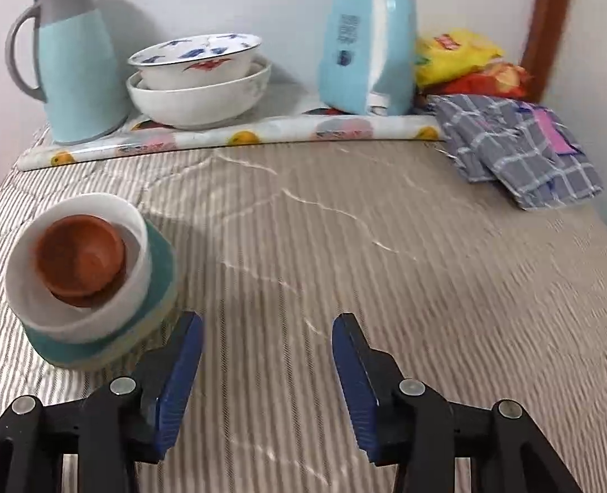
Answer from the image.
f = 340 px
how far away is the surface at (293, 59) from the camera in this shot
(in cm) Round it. I'd estimate 52 centimeters.
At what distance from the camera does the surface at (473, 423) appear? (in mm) 67 millimeters.
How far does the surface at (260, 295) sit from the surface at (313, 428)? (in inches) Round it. My estimate is 5 inches.
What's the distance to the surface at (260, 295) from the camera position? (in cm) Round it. Depth: 28 centimeters.
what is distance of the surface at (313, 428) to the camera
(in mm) I'd say 214 millimeters.
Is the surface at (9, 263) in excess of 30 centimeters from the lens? no
